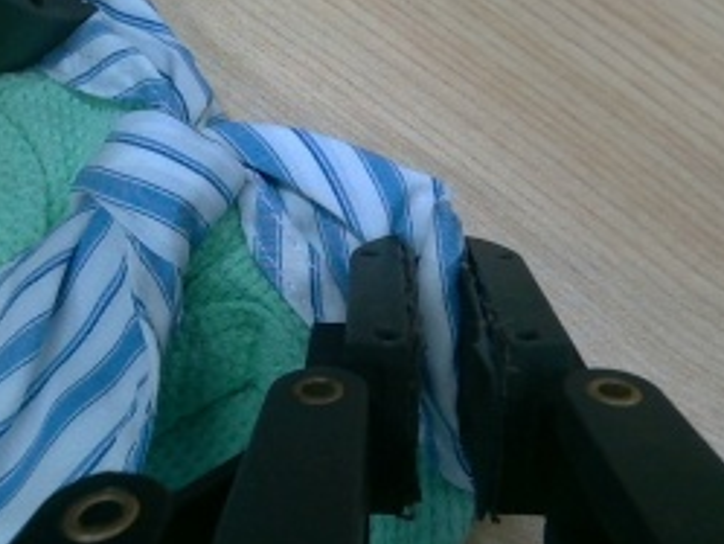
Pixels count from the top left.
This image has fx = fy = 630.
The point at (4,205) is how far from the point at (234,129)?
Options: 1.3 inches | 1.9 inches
1.9 inches
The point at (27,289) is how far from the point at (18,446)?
0.7 inches
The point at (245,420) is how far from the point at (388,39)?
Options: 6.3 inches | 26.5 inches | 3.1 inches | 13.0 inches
3.1 inches
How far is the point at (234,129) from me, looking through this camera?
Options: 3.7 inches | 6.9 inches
3.7 inches
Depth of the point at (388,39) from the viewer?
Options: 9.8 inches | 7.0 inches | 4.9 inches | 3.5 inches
4.9 inches
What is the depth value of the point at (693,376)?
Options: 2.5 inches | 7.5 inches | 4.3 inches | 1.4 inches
4.3 inches
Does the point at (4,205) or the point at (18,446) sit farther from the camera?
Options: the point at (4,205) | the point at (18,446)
the point at (4,205)
